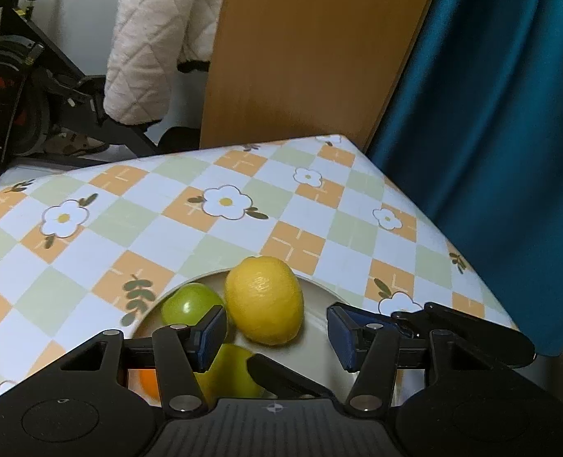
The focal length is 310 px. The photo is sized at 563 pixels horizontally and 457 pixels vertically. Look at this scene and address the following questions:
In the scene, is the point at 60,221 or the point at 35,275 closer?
the point at 35,275

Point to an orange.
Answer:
[149, 383]

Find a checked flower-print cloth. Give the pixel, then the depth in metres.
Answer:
(217, 204), 0.325 metres

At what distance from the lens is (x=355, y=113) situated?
50.9 cm

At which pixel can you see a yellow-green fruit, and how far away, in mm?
(229, 377), 158 mm

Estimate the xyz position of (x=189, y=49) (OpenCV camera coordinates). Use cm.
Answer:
(-19.9, -39.5, 57.0)

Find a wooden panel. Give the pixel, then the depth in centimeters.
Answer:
[312,52], 43.1 centimeters

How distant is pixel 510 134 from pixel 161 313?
0.48 meters

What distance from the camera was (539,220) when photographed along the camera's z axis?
315mm

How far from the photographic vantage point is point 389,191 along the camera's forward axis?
1.406 ft

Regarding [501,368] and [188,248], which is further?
[188,248]

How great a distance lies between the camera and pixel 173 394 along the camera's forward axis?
0.06 m

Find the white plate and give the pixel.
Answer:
[319,320]

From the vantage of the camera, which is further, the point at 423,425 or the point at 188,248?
the point at 188,248

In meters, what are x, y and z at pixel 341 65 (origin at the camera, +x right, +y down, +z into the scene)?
(0.098, -0.265, 0.445)

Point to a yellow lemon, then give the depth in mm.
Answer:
(264, 299), 197 mm

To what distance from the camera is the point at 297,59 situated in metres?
0.44

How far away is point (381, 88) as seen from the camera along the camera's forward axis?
47.1cm

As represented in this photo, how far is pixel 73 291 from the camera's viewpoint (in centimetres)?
21.4

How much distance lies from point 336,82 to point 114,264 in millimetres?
429

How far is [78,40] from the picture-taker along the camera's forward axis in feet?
2.74

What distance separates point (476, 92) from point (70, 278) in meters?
0.58

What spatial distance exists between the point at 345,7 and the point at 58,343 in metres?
0.54
